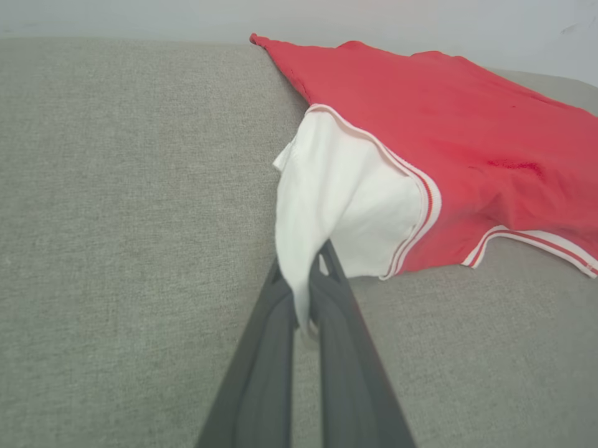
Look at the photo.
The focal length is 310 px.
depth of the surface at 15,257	183 mm
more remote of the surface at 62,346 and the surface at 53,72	The surface at 53,72
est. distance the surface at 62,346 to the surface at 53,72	253 mm
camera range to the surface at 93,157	226 mm
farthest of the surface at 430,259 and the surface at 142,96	The surface at 142,96
